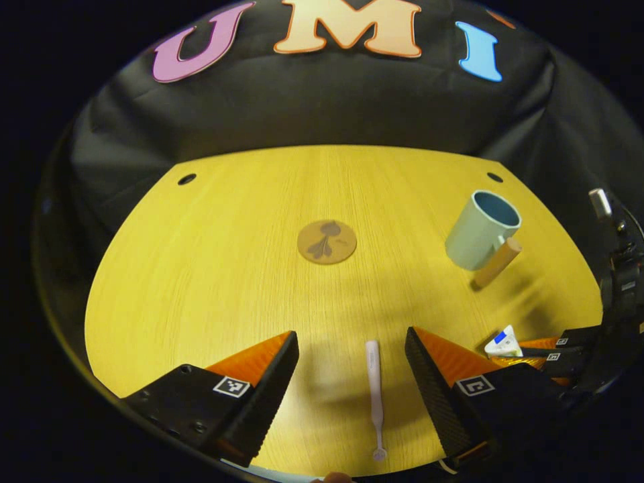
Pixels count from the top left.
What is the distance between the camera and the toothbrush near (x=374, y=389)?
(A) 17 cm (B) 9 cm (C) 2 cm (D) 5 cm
A
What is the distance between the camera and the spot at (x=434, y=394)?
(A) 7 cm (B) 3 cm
A
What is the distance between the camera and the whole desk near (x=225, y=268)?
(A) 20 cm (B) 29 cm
B
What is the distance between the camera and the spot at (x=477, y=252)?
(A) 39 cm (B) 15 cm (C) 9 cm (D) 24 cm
D
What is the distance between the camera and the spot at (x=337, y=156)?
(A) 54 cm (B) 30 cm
A
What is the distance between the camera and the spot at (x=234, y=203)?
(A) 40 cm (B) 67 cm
A
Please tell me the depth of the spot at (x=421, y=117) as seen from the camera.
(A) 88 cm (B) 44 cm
B
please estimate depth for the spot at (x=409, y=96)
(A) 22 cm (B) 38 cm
B
